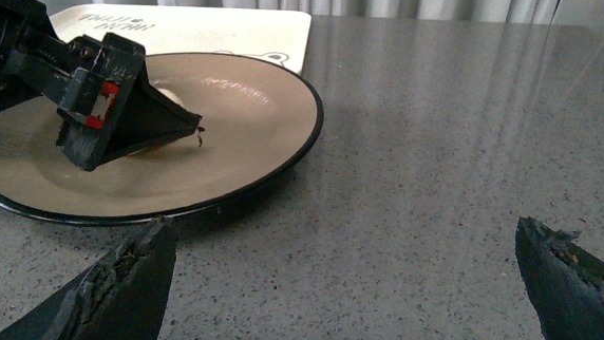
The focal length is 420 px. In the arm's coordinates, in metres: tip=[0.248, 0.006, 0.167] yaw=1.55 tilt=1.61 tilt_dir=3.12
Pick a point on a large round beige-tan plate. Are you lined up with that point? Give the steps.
Large round beige-tan plate: at (261, 111)
Going straight down, the gripper lands: below the picture
Error right in the picture ≈ -0.041 m
Error up in the picture ≈ 0.220 m
Picture right, in the arm's axes = (cos(yaw), sin(yaw)) = (cos(1.55), sin(1.55)) = (0.021, 1.000)
Picture up, in the arm's axes = (-sin(yaw), cos(yaw)) = (-1.000, 0.021)
Move = error right × picture right + error up × picture up = -0.041 × (0.021, 1.000) + 0.220 × (-1.000, 0.021) = (-0.221, -0.036) m
New position = tip + move = (0.248, 0.006) + (-0.221, -0.036) = (0.027, -0.030) m
Distance to move = √((-0.221)² + (-0.036)²) = 0.224 m
Lined up (within 0.02 m)? 0.224 ≥ 0.02, so no
